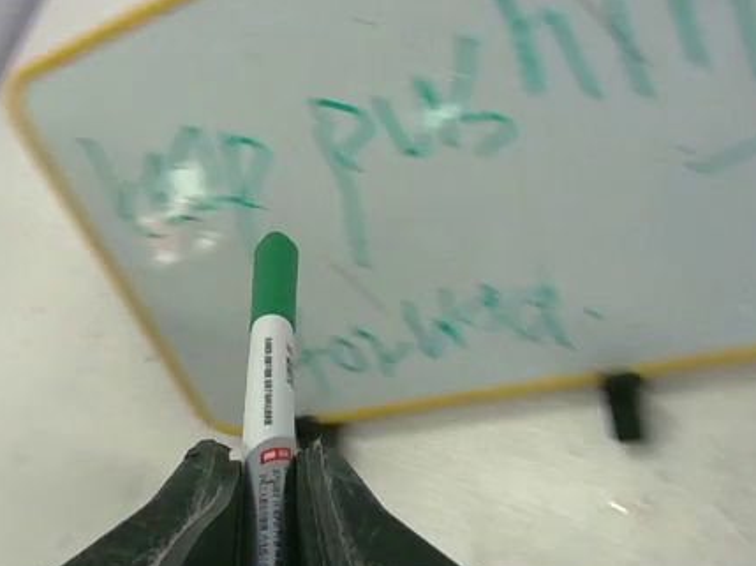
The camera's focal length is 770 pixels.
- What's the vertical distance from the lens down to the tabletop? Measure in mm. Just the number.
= 352
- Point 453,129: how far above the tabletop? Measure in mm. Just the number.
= 128
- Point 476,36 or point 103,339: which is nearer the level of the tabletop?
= point 103,339
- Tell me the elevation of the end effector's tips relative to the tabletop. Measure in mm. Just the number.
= 231
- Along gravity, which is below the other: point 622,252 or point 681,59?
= point 622,252
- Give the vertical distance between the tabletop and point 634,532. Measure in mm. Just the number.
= 0
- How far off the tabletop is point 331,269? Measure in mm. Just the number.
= 92
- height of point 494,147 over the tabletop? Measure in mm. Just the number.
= 119
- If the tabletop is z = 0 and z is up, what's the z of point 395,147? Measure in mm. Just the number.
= 129
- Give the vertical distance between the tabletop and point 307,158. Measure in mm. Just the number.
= 135
